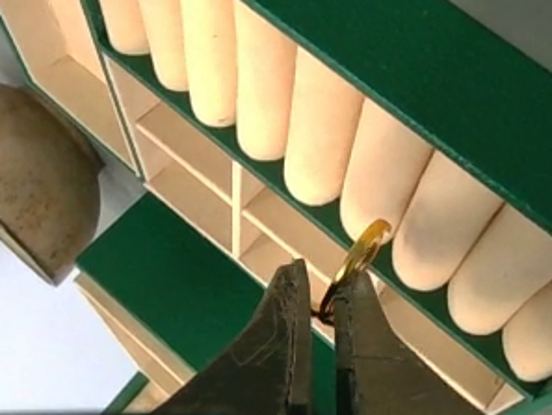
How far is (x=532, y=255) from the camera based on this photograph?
12.9cm

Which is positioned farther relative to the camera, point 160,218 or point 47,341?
point 47,341

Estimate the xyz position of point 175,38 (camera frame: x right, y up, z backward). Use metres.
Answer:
(-0.023, 0.040, -0.172)

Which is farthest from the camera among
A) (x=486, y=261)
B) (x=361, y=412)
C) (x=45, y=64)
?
(x=45, y=64)

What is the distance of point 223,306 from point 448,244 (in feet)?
0.547

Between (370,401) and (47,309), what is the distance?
29.41 inches

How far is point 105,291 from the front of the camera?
30.9cm

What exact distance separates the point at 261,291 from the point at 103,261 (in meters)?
0.068

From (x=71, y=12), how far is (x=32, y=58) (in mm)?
34

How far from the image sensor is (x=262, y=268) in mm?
262

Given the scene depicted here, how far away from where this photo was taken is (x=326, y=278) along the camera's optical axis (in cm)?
22.0

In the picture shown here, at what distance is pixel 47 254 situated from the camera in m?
0.384

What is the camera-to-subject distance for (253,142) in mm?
179

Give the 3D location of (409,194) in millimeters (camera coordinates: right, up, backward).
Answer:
(28, 3, -151)

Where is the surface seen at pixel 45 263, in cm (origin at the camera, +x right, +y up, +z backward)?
(-11.9, -2.9, -38.6)

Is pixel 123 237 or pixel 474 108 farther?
pixel 123 237

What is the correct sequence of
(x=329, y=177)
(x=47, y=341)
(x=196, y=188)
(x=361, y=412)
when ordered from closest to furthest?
(x=361, y=412) → (x=329, y=177) → (x=196, y=188) → (x=47, y=341)

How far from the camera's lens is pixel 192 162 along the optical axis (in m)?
0.235

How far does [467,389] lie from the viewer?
205 mm

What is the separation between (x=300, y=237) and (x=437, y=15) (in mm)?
110

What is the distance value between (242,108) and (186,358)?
0.150 metres

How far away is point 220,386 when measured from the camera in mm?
88

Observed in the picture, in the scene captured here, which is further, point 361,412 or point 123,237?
point 123,237
